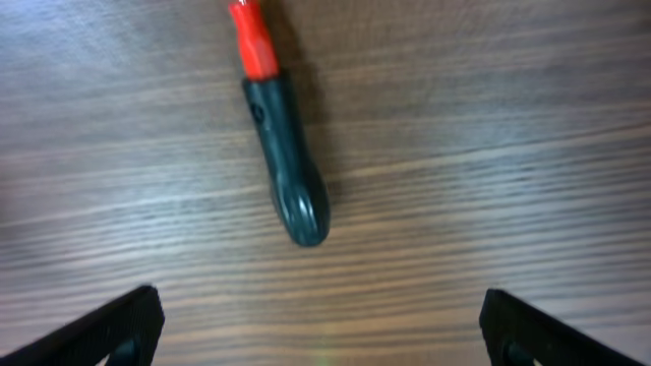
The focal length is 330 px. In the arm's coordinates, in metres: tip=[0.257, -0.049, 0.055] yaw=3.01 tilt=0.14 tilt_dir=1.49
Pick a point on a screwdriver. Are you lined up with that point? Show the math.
Screwdriver: pixel (299, 191)
Spot straight below the gripper: (322, 209)
Gap right in the image ≈ -0.009 m
Gap up in the image ≈ 0.008 m
Image right, in the arm's axes = (cos(yaw), sin(yaw)) = (cos(3.01), sin(3.01)) = (-0.991, 0.131)
Image up, in the arm's axes = (-sin(yaw), cos(yaw)) = (-0.131, -0.991)
Move = gap right × image right + gap up × image up = -0.009 × (-0.991, 0.131) + 0.008 × (-0.131, -0.991) = (0.008, -0.009) m
Goal = tip + move = (0.257, -0.049) + (0.008, -0.009) = (0.265, -0.058) m
Length of the move = √(0.008² + (-0.009)²) = 0.012 m
Lined up (within 0.02 m)? 0.012 < 0.02, so yes
